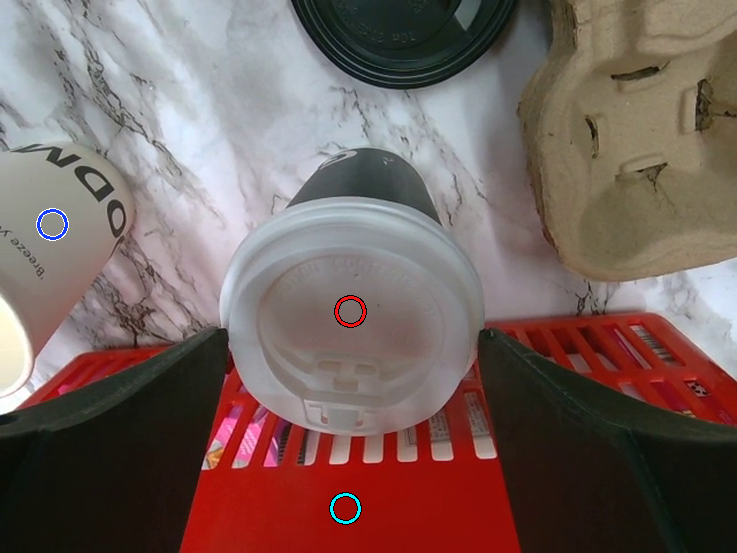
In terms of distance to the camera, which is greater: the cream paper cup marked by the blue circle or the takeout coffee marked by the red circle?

the cream paper cup

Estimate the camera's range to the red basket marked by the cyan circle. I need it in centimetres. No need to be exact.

17 centimetres

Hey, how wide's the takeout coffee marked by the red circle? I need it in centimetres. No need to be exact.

8 centimetres

